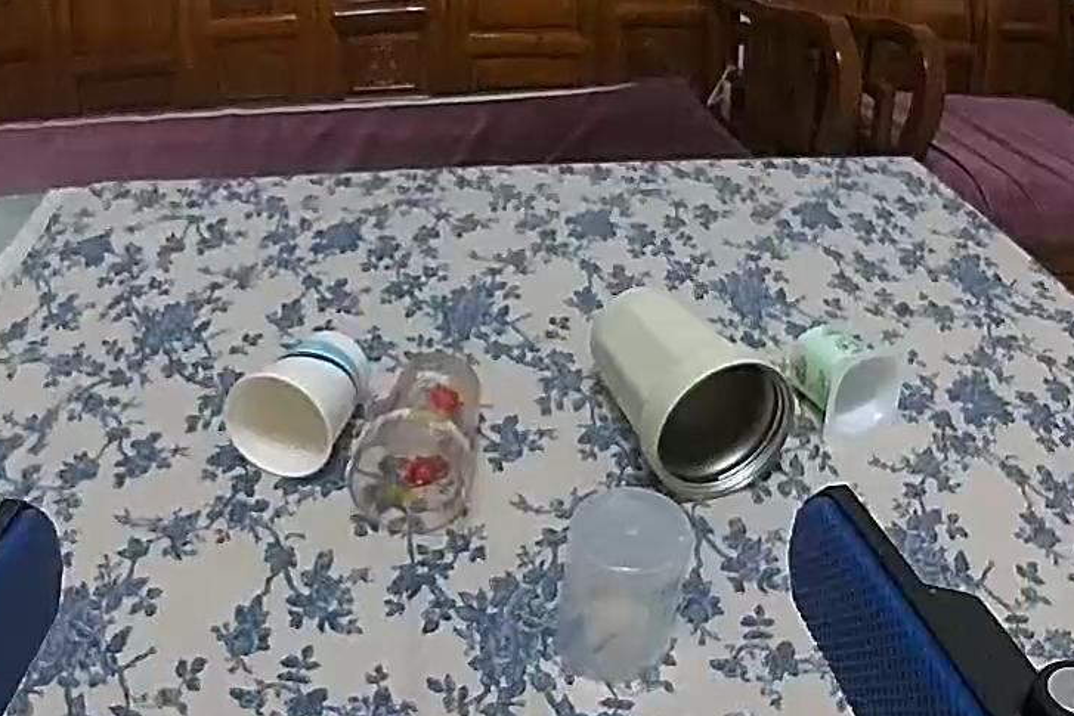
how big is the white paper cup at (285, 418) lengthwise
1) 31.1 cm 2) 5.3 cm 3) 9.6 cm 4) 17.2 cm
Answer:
3) 9.6 cm
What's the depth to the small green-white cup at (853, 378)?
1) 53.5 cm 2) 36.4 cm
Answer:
1) 53.5 cm
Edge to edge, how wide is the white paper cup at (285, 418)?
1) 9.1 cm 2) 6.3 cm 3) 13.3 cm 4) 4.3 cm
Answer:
2) 6.3 cm
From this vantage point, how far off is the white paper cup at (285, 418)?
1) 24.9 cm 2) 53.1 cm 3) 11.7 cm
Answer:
2) 53.1 cm
